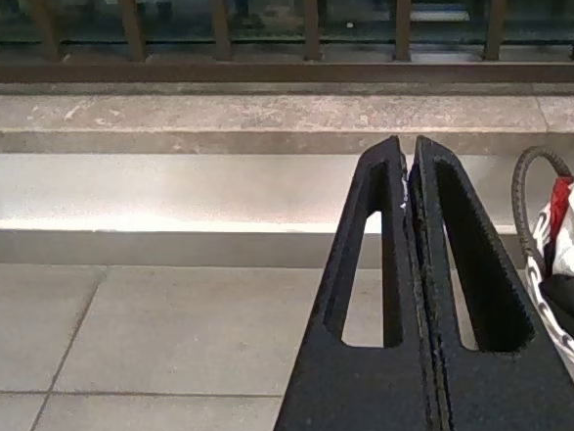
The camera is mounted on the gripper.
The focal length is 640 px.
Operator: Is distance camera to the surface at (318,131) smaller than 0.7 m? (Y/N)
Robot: N
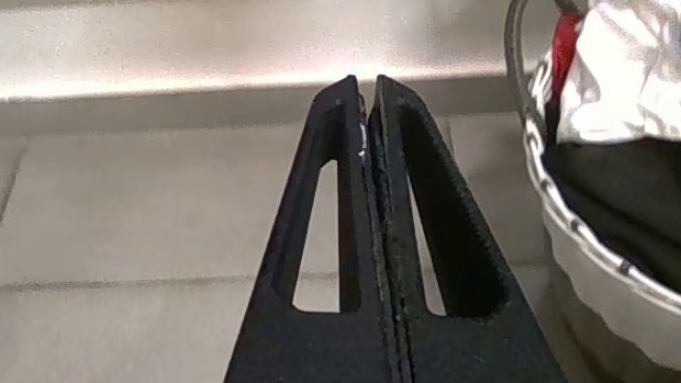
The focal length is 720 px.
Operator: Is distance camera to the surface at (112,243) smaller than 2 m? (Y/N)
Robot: Y
